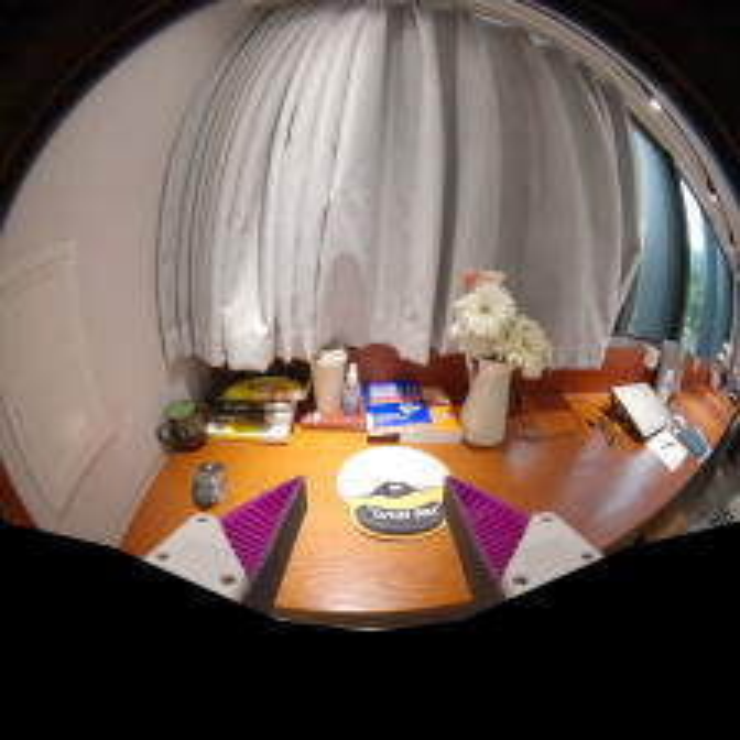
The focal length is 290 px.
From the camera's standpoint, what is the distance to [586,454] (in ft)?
1.92

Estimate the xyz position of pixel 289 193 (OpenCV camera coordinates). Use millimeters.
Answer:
(-155, -334, 459)

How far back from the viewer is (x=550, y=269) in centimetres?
62.1

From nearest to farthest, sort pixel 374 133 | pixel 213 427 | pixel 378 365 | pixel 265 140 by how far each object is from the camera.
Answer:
pixel 265 140, pixel 374 133, pixel 213 427, pixel 378 365

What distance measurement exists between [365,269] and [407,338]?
0.589 ft

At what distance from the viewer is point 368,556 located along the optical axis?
0.39 m

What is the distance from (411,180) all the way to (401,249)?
175 mm

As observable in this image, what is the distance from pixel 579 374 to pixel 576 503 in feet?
1.92

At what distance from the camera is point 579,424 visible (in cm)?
71.2

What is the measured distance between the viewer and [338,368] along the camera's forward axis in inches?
26.49

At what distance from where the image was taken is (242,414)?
0.65m

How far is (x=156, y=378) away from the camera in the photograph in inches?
20.62

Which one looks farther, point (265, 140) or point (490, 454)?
point (490, 454)

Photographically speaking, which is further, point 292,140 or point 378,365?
point 378,365

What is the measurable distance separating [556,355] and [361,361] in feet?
1.79

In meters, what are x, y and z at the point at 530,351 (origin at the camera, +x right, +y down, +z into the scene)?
(0.312, -0.034, 0.504)

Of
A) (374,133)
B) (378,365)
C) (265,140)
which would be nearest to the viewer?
(265,140)

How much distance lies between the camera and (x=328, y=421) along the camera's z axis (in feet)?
2.27

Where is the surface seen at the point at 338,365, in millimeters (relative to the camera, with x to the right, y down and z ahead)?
(-74, -9, 667)

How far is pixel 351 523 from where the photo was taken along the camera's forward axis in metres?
0.45

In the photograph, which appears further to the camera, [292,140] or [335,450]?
[335,450]

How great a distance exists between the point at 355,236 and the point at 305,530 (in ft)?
1.85

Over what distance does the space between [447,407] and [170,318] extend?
2.375 feet
